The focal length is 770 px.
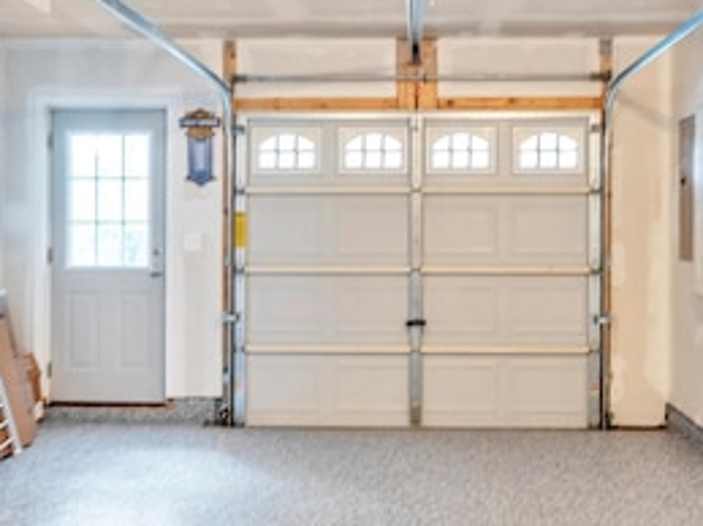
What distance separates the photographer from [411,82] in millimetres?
4852

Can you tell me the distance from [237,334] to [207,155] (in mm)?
1159

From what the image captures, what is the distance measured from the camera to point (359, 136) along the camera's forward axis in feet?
16.0

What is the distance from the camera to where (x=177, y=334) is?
5031mm

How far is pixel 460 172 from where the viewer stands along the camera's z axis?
15.9 feet

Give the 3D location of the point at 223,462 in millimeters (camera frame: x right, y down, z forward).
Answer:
(-661, 1049, 4222)

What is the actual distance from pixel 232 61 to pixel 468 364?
96.8 inches

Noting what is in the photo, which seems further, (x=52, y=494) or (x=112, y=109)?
(x=112, y=109)

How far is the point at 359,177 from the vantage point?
489 centimetres

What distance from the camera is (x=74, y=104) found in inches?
197

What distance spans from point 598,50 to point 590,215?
3.49 feet

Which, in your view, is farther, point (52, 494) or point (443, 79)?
point (443, 79)

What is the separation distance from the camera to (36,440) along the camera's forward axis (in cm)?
465

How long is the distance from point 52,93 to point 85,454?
2253mm

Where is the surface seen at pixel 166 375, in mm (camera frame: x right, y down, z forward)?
(-1157, 703, 5059)

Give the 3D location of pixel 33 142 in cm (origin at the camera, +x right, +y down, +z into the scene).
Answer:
(-199, -78, 499)

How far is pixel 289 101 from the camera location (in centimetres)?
492

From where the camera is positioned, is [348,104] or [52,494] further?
[348,104]

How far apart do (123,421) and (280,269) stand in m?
1.37

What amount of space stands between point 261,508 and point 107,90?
2861mm

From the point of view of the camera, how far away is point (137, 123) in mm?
5054
